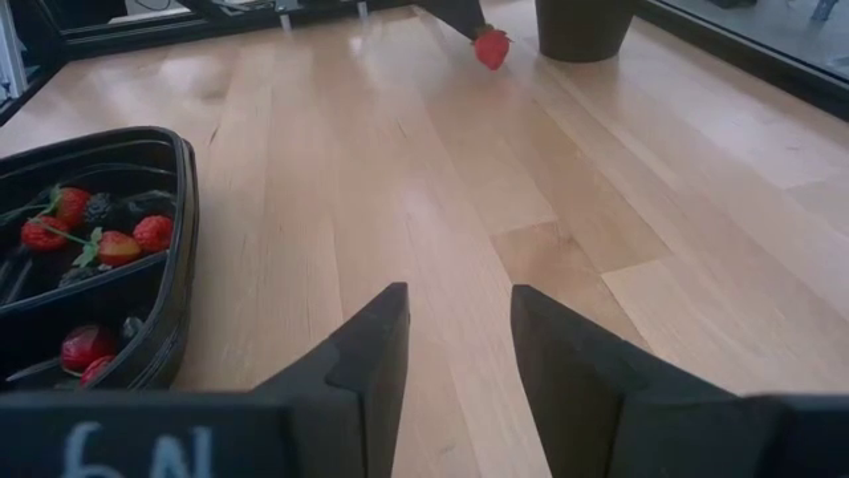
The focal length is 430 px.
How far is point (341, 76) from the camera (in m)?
0.452
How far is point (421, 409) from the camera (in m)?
0.189
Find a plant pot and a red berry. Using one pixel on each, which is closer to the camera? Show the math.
Plant pot: at (581, 25), depth ≈ 39.9 cm
Red berry: at (40, 239), depth ≈ 27.3 cm
Depths: 27.3 < 39.9
Answer: red berry
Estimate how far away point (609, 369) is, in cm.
6.5
